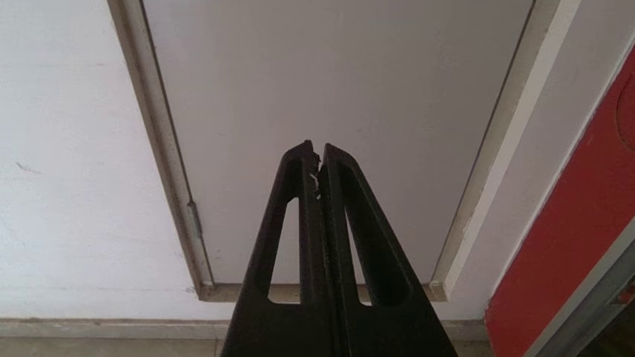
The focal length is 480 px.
What's the camera depth reading for the surface at 493,157?
[A] 85.4 cm
[B] 39.1 cm
[C] 186.5 cm
[A]
what's the real distance the surface at 57,260 to the surface at 486,211
[A] 87.4 cm
[B] 126.3 cm
[A]
Am I right that the surface at 472,197 is closer to the camera than the surface at 1,349, or not?
[A] No
[B] Yes
[B]
does the surface at 486,211 sit further than 60 cm away from the lens
[A] Yes
[B] No
[A]
